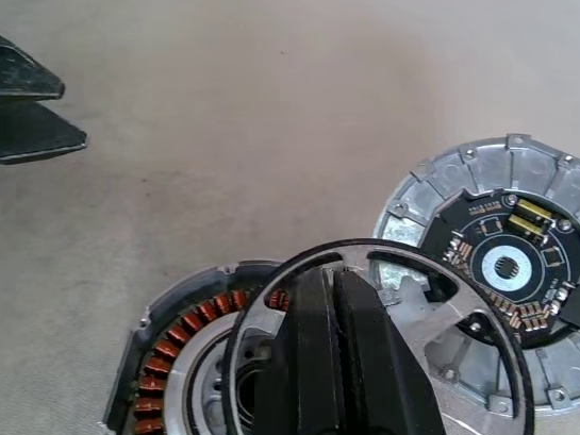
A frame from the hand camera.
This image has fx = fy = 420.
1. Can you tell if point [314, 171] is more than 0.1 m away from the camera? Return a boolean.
true
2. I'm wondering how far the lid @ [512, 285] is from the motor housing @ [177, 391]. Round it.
approx 0.12 m
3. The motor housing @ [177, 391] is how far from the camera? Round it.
It's roughly 0.13 m from the lens.
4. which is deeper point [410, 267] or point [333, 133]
Point [333, 133] is further away.
